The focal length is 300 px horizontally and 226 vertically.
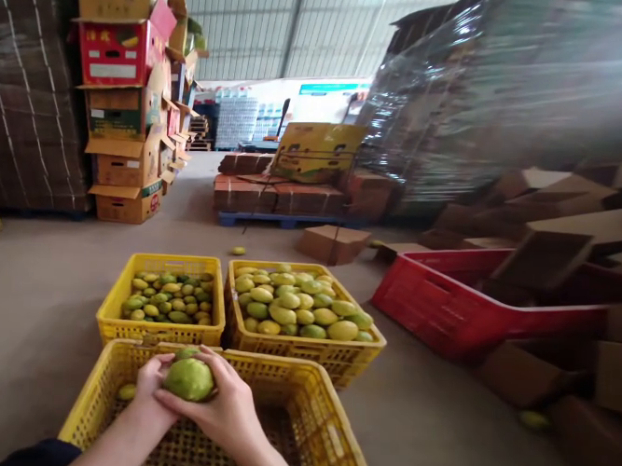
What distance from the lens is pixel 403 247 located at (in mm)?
2175

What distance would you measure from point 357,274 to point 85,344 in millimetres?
1709

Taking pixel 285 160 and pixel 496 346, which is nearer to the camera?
pixel 496 346

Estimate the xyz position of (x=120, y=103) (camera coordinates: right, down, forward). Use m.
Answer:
(-0.986, -0.994, 1.509)

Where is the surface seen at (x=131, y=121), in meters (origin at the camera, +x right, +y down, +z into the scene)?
(-0.954, -0.884, 1.564)

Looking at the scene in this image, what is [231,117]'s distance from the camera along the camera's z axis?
7374 mm

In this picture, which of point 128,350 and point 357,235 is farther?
point 357,235

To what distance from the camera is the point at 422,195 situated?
2.819 metres

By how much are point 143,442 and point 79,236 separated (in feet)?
6.129

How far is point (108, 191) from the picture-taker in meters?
1.701

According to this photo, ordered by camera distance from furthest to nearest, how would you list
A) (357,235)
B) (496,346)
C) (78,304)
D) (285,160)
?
(285,160) > (357,235) > (496,346) > (78,304)

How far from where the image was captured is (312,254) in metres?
1.971

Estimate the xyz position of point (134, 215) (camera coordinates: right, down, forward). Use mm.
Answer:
(-1128, -201, 1829)

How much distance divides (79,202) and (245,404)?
79.22 inches

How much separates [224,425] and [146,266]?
36.94 inches

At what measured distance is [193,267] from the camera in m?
1.111

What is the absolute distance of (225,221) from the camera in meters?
2.068

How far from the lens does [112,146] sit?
157.5 centimetres

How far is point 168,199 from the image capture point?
2628 millimetres

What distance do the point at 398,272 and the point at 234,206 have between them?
1.128 metres

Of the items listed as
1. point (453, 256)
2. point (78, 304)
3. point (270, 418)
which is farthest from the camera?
point (453, 256)

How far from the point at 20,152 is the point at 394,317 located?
242.3 cm
